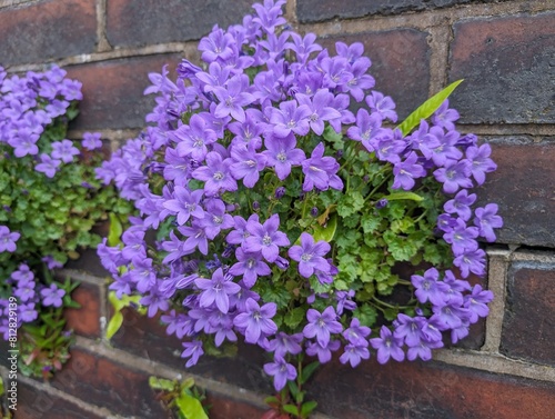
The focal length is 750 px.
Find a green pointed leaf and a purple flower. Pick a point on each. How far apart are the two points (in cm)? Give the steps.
Green pointed leaf: at (427, 108), depth ≈ 51.3 cm
Purple flower: at (256, 320), depth ≈ 47.9 cm
Offset in the image plane ≈ 18.1 cm
Depth offset = 51.3 - 47.9 = 3.4 cm
Total distance = sqrt(offset in the image plane^2 + depth offset^2) = sqrt(18.1^2 + 3.4^2) = 18.4 cm
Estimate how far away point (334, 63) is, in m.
0.500
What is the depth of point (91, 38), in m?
0.668
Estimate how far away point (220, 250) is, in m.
0.506
